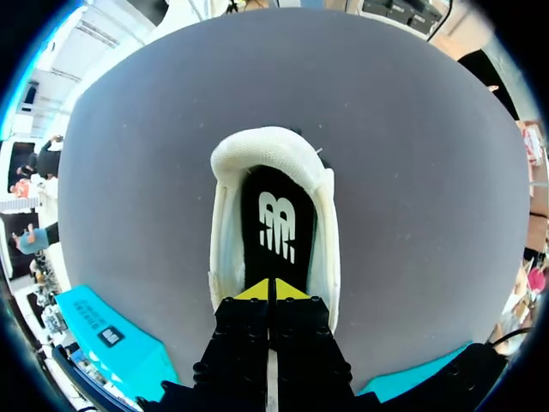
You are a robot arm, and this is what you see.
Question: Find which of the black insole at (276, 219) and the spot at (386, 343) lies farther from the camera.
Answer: Farther: the spot at (386, 343)

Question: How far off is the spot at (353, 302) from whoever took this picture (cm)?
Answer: Close to 18.0 centimetres.

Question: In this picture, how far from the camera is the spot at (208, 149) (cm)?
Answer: I'd say 19.2 centimetres.

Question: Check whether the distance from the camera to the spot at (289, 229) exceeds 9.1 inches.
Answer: no

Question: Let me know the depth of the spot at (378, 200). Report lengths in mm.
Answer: Roughly 168 millimetres from the viewpoint.

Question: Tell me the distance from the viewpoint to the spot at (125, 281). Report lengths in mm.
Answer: Maybe 236 millimetres.

